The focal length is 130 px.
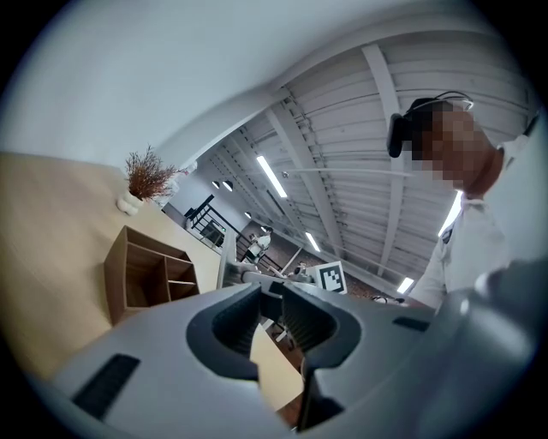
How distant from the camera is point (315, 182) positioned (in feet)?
8.105

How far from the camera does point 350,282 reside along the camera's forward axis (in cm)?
375.4

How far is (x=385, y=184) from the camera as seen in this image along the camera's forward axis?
1.623 meters

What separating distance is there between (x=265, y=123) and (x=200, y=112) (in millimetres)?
1835

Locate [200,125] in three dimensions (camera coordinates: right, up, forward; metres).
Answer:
(-0.717, 0.926, 1.022)

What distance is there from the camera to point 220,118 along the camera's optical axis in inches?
43.67

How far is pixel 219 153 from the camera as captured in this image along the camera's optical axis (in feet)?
13.625

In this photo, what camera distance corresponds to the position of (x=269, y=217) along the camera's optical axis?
15.121 feet

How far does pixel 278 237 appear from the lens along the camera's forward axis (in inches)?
194.78

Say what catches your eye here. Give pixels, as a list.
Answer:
- box (145, 275)
- dried plant (147, 176)

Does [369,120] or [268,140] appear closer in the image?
[369,120]

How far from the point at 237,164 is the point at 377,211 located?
14.612ft

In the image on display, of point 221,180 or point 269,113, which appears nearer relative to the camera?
point 269,113

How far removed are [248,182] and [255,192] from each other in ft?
1.433

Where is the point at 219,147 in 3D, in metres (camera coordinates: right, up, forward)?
(-1.949, 2.619, 4.171)

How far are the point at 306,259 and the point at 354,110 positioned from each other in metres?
4.417

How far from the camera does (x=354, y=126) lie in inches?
52.49

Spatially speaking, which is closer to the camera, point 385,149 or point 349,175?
point 385,149
